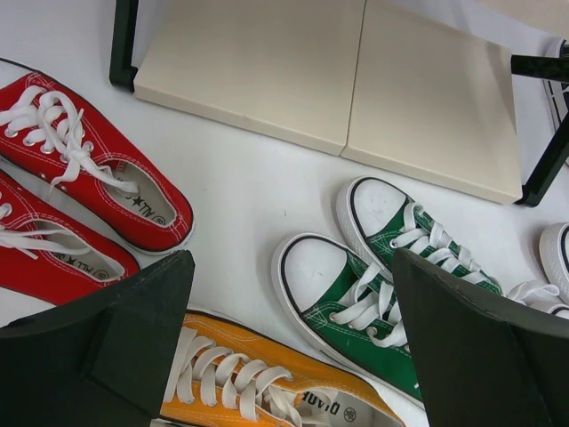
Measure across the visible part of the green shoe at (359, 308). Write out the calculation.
Actual size ≈ 9.2 cm
Opposite edges: (333, 358), (382, 267)
Apparent size = √((382 − 333)² + (358 − 267)²) = 103 px
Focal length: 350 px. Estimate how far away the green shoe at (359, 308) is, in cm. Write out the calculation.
Distance = focal length × actual size ÷ apparent size = 350 × 9.2 ÷ 103 = 31.3 cm
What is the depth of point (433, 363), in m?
0.11
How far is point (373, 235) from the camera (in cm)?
34.1
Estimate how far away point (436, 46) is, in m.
0.47
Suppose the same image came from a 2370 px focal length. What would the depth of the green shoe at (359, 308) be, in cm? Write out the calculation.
Distance = focal length × actual size ÷ apparent size = 2370 × 9.2 ÷ 103 = 211.7 cm
